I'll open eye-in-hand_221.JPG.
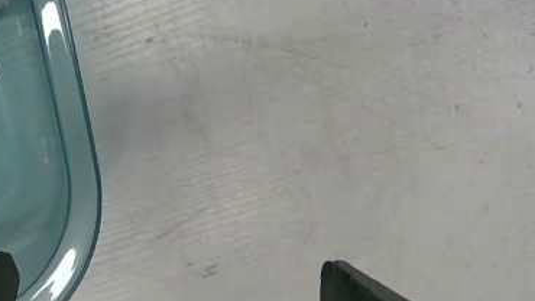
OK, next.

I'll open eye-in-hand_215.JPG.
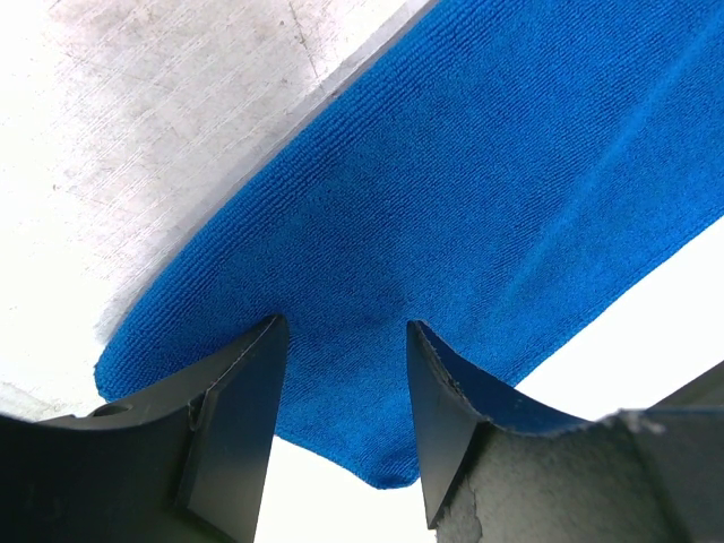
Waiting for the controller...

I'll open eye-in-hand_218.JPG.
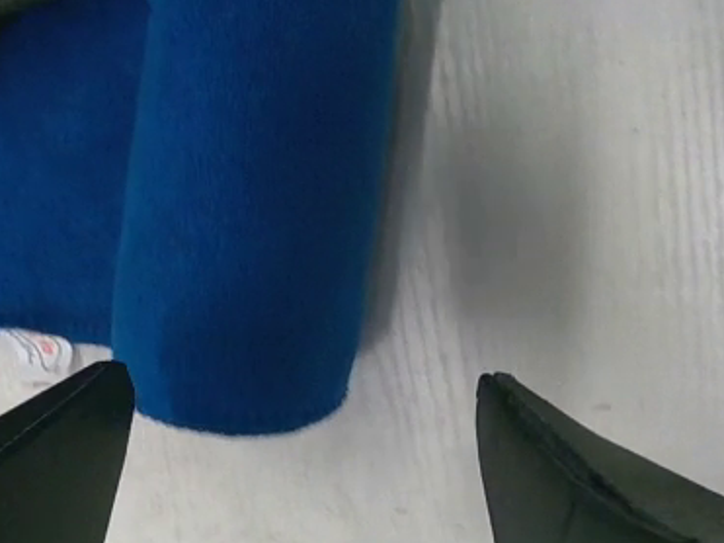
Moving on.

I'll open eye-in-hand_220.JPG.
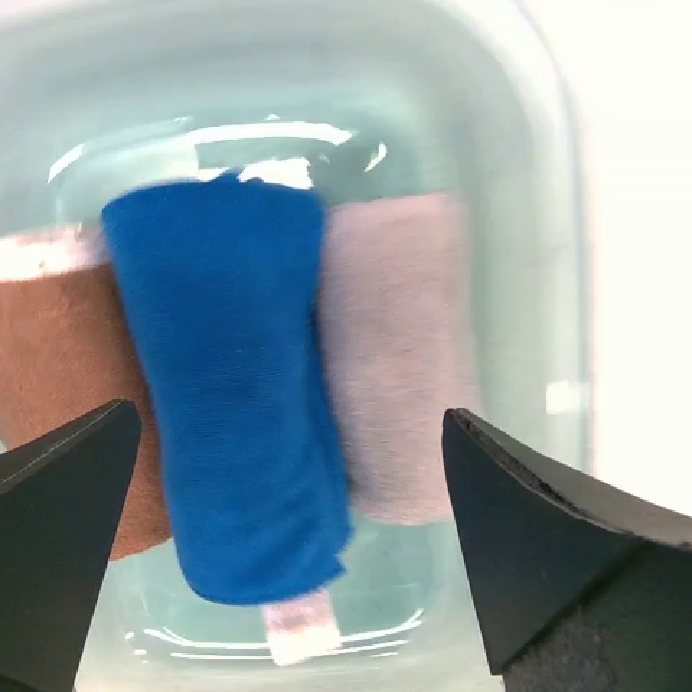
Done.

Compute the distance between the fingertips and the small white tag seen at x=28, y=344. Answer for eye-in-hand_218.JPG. ~136 mm
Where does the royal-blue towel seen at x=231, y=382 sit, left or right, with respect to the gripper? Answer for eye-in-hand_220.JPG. left
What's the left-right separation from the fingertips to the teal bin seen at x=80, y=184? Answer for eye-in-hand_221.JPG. left 38 mm
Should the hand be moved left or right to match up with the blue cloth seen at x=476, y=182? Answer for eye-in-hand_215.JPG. right
